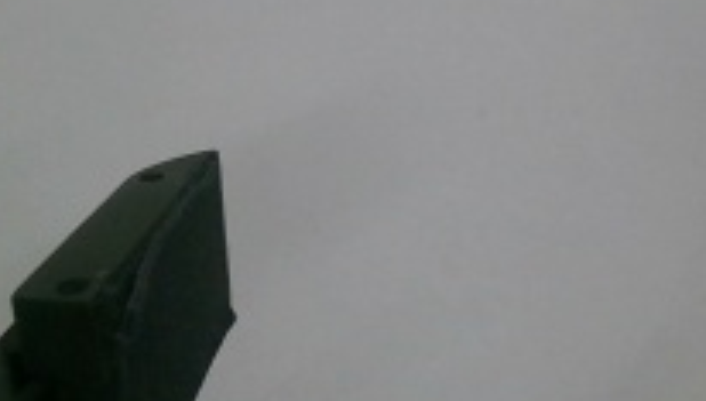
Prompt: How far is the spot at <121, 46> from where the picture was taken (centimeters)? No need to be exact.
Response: 22

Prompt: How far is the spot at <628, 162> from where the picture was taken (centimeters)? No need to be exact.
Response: 25

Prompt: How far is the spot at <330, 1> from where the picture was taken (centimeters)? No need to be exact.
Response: 24

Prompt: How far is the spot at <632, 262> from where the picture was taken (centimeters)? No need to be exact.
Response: 23

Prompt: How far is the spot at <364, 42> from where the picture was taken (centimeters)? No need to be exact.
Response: 24

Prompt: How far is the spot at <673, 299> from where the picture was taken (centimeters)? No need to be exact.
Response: 23

